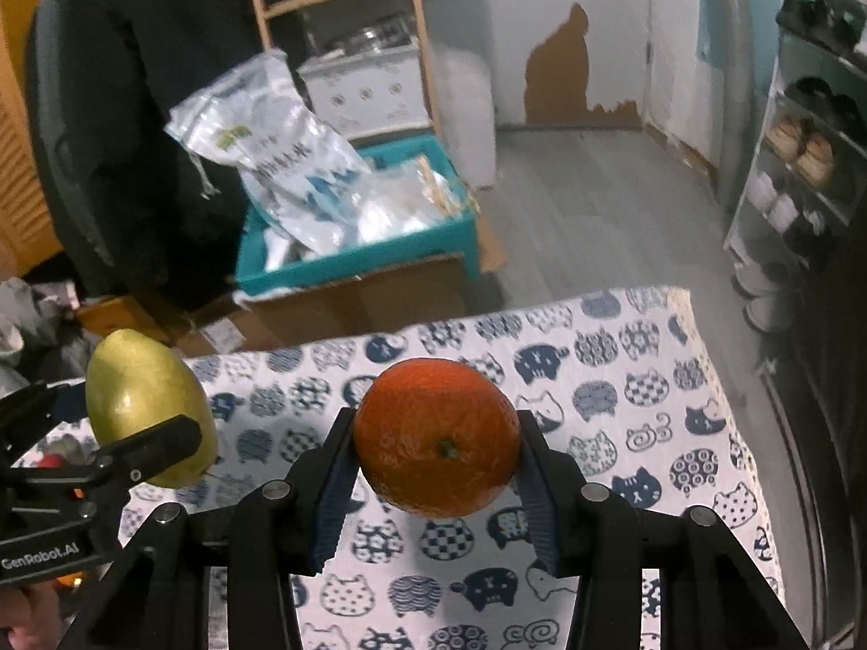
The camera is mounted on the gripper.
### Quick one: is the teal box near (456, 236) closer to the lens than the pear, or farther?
farther

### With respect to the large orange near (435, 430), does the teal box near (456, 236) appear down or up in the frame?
up

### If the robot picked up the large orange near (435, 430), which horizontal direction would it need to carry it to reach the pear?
left

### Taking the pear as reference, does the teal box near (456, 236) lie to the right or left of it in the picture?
right

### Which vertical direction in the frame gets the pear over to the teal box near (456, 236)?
up

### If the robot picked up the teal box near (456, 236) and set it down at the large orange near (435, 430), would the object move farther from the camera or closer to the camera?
closer

